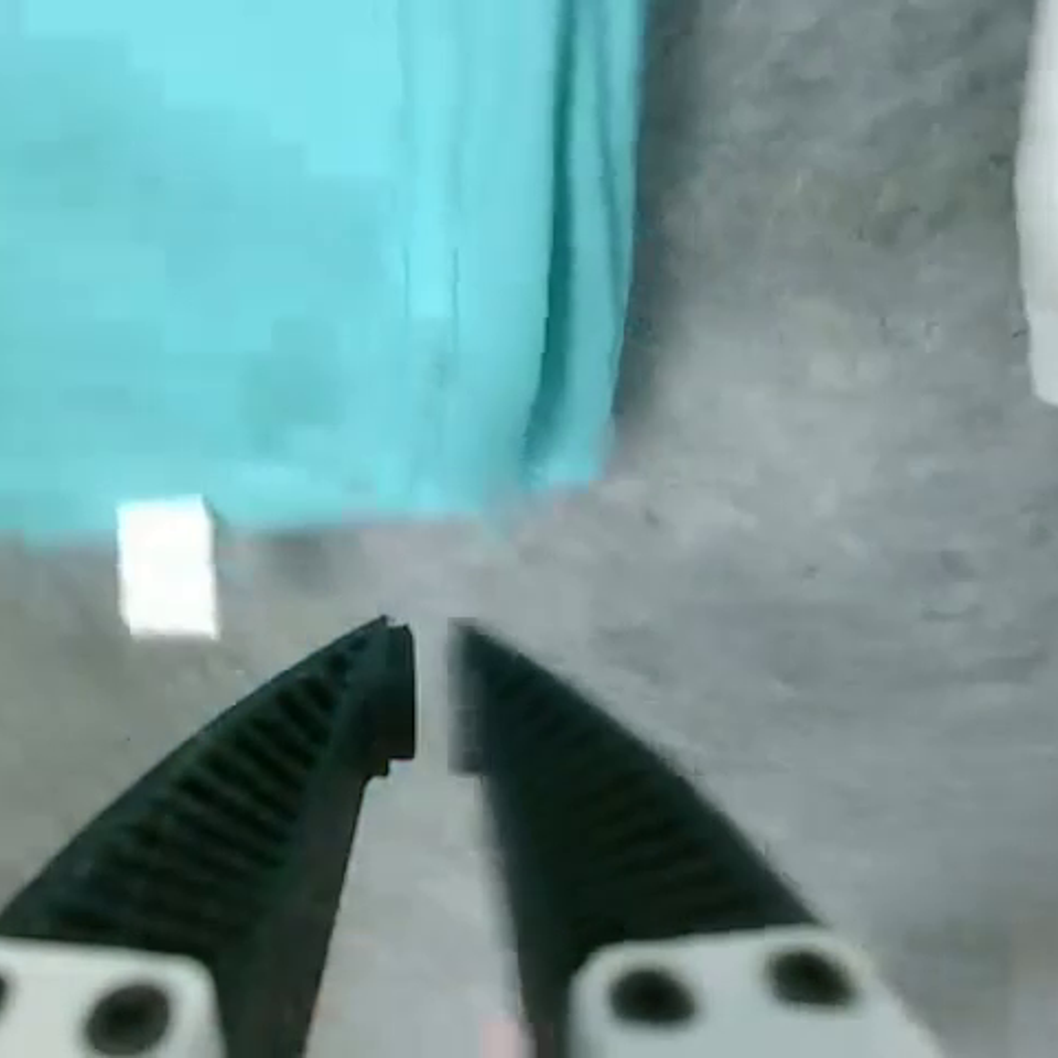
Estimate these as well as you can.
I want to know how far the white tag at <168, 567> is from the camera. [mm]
183 millimetres
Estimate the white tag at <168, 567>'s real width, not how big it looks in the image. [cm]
1.8 centimetres
